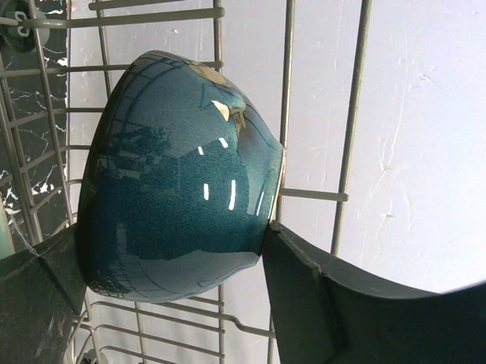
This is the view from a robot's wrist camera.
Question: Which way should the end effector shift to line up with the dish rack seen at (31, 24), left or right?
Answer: Left for the dish rack seen at (31, 24).

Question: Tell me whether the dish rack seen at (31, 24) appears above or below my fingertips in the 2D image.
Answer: In the 2D image, the dish rack seen at (31, 24) is above the fingertips.

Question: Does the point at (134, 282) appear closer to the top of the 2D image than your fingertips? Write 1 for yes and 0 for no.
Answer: 0.

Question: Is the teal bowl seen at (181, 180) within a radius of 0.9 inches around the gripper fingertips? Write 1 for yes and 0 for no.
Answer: 0

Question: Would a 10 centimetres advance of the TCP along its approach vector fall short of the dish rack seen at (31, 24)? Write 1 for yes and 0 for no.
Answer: 1

